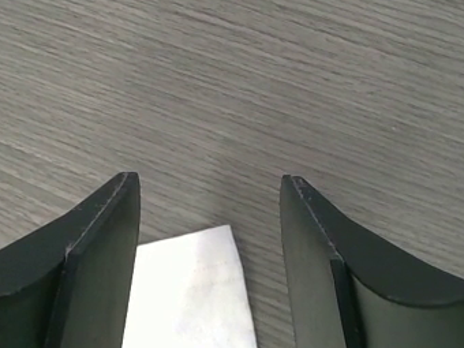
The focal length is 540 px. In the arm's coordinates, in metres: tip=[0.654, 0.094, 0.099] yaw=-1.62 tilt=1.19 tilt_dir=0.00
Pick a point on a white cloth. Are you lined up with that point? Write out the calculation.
White cloth: pixel (190, 343)
Going straight down, the gripper lands at: (229, 220)
Error right in the image ≈ -0.015 m
Error up in the image ≈ -0.047 m
Image right, in the arm's axes = (cos(yaw), sin(yaw)) = (cos(-1.62), sin(-1.62)) = (-0.049, -0.999)
Image up, in the arm's axes = (-sin(yaw), cos(yaw)) = (0.999, -0.049)
Move = error right * image right + error up * image up = -0.015 * (-0.049, -0.999) + (-0.047) * (0.999, -0.049) = (-0.046, 0.017) m
Target = tip + move = (0.654, 0.094) + (-0.046, 0.017) = (0.608, 0.111) m
Distance to move = sqrt((-0.046)^2 + 0.017^2) = 0.049 m
Lined up (within 0.02 m)? 0.049 >= 0.02, so no
